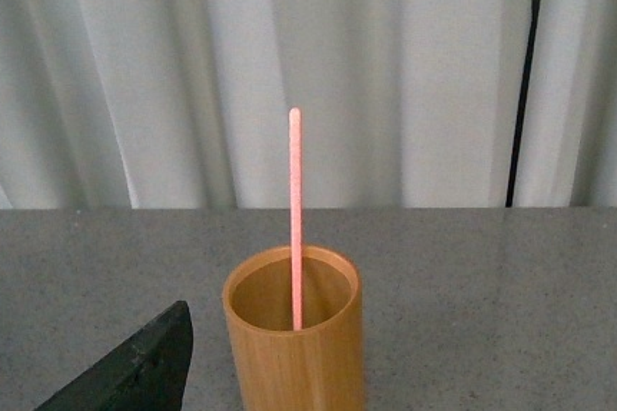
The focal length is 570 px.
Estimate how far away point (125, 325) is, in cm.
49.2
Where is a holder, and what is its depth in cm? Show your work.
Pixel: (297, 363)
Edges: (235, 362), (362, 358)
Apparent size = sqrt((362 - 235)^2 + (362 - 358)^2) = 127 px
Actual size ≈ 7.5 cm
Distance from the camera = focal length * actual size / apparent size = 570 * 7.5 / 127 = 33.7 cm
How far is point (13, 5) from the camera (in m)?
0.58
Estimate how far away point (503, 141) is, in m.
0.62
